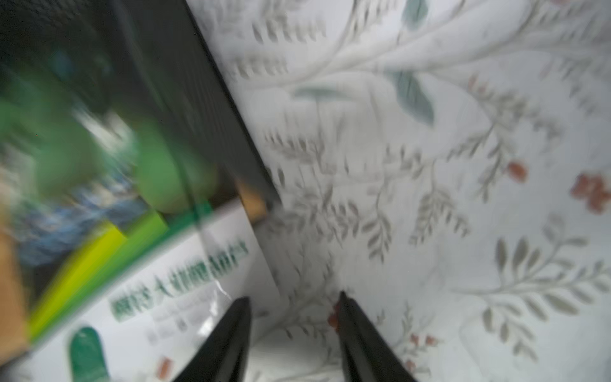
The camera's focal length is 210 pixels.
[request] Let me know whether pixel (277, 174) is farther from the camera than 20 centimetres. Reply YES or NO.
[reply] NO
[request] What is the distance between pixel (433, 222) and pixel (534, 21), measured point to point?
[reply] Approx. 12.1 centimetres
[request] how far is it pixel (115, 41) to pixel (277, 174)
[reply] Approx. 11.4 centimetres
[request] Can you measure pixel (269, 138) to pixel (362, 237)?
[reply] Approx. 7.1 centimetres
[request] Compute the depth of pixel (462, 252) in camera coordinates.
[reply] Approx. 10.3 centimetres
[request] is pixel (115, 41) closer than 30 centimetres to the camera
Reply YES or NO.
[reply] YES
